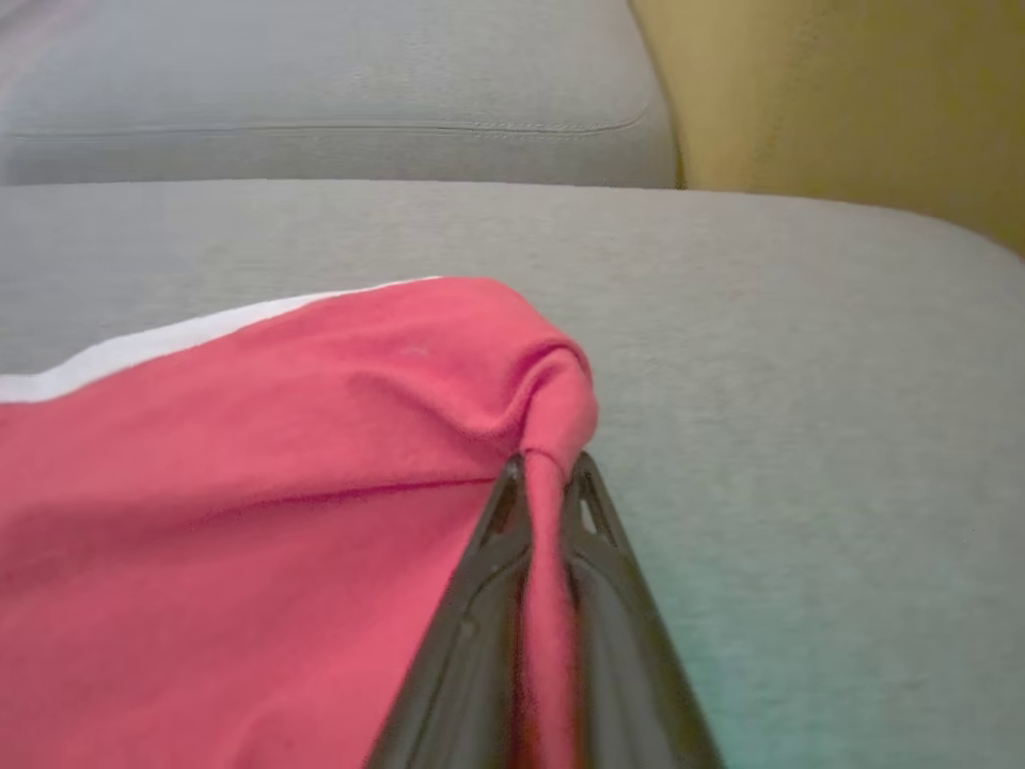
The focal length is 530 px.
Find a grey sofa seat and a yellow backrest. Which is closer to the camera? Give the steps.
Grey sofa seat: pixel (201, 89), depth ≈ 38.8 cm
Yellow backrest: pixel (960, 110), depth ≈ 32.6 cm
Depths: 32.6 < 38.8
Answer: yellow backrest
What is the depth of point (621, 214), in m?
0.263
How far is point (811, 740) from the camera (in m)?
0.128
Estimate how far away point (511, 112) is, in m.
0.396
